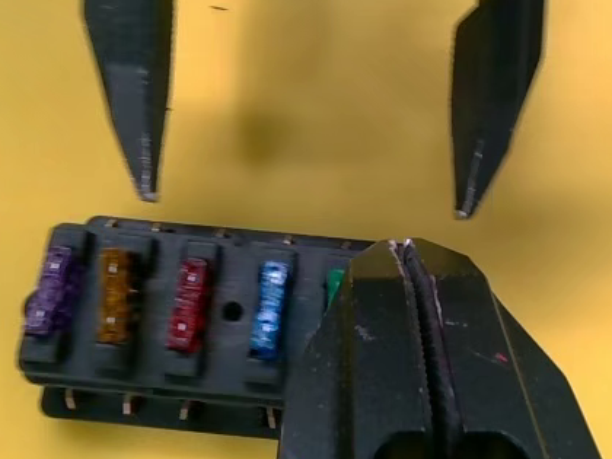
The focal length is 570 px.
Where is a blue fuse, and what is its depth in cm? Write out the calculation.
Location: (274, 271)
Endpoints: (262, 360), (276, 260)
Size in the image = √((276 - 262)² + (360 - 260)²) = 101 px
Physical size ≈ 2.3 cm
Depth = focal length × physical size / size in the image = 570 × 2.3 / 101 = 13.0 cm
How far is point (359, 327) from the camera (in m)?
0.068
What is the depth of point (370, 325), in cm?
6.9
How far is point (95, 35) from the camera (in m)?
0.121
